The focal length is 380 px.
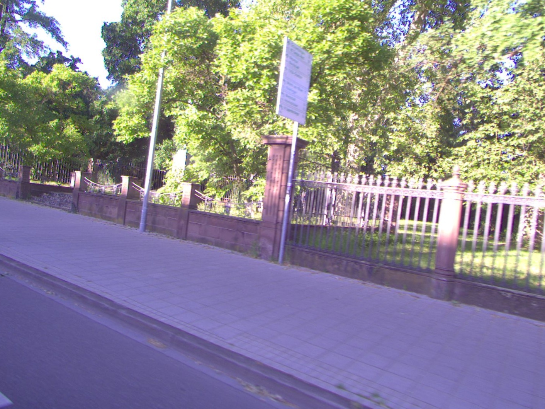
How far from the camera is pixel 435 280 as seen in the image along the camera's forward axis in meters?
6.57

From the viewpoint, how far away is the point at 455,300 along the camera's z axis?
6.43 metres

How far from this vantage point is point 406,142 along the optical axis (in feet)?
69.4

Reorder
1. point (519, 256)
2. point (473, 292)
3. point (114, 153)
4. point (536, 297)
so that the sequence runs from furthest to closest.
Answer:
point (114, 153), point (519, 256), point (473, 292), point (536, 297)

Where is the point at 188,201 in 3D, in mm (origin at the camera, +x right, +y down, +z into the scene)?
(-2311, -69, 10682)

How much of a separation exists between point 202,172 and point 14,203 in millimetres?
7895

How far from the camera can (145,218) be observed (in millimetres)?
11273

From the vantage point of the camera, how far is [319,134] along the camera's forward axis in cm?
971

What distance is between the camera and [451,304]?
629 cm

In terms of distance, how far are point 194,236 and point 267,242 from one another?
261 cm

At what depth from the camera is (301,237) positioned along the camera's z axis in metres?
8.62

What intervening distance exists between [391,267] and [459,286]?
47.4 inches

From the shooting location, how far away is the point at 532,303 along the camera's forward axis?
227 inches

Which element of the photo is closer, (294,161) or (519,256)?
(294,161)

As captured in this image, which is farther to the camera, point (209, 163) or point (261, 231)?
point (209, 163)

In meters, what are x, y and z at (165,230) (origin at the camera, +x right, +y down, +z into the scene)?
(-3.11, 0.72, 11.22)

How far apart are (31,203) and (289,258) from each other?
12.9 meters

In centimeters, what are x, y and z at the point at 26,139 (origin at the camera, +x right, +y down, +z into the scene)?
(-1516, -384, 2432)

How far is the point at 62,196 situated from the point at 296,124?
1327 cm

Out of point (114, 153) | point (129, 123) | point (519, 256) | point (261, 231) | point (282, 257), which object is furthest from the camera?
point (114, 153)

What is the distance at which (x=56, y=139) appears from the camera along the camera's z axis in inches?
813

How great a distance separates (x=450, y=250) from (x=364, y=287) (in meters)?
1.63

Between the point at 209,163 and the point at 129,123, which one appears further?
the point at 209,163
